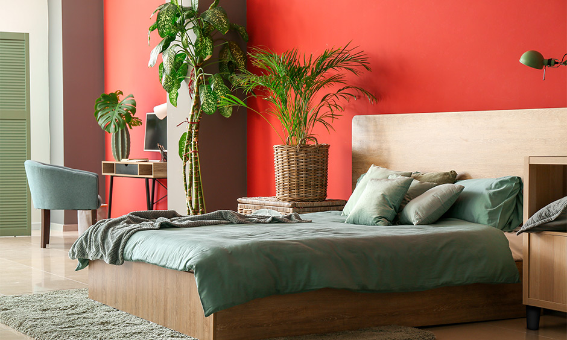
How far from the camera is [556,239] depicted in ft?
10.2

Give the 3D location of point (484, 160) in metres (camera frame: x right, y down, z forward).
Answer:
(1.17, -0.06, 3.95)

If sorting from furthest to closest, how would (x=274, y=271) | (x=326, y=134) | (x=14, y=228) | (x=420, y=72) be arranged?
1. (x=14, y=228)
2. (x=326, y=134)
3. (x=420, y=72)
4. (x=274, y=271)

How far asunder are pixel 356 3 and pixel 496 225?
2156 mm

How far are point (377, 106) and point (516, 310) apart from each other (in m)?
1.82

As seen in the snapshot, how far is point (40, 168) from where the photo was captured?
6.32 metres

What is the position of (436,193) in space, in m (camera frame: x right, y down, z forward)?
(0.83, 0.13, 3.68)

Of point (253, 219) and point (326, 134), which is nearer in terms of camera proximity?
point (253, 219)

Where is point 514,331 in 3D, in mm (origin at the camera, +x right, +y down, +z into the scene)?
(1083, 760, 3197)

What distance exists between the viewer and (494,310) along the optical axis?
11.3 ft

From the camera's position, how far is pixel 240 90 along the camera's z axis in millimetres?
5910

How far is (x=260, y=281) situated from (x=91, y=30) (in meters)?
6.26

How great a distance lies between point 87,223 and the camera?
23.2 feet

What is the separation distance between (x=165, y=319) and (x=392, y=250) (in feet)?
3.58

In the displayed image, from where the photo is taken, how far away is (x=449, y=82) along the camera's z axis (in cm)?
427

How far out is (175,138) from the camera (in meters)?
5.97

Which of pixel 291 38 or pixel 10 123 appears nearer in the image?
pixel 291 38

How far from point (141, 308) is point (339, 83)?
2.45 m

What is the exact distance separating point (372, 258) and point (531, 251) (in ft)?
2.62

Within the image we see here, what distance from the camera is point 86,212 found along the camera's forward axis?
7.04 metres

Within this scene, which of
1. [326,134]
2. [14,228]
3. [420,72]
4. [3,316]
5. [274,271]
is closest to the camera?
[274,271]

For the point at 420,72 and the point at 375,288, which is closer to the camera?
the point at 375,288

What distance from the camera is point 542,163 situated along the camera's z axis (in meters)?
3.18
